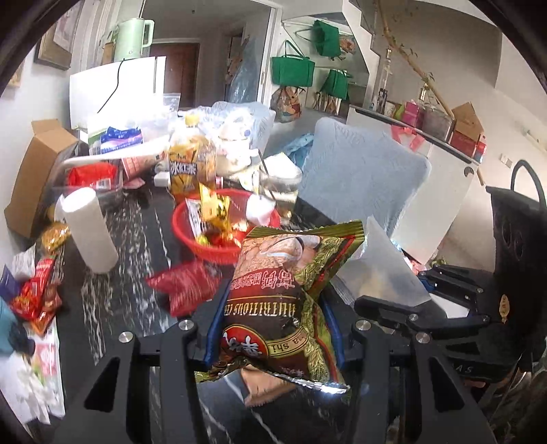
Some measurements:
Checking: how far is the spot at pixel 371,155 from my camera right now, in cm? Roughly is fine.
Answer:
roughly 61cm
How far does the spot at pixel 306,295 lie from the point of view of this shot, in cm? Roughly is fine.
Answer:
roughly 9cm
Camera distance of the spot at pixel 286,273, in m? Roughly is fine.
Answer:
roughly 0.09m
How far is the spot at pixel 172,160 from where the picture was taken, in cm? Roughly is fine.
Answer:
roughly 38cm
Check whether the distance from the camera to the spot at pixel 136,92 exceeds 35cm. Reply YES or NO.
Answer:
YES
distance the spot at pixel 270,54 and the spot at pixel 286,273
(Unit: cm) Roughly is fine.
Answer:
roughly 217cm
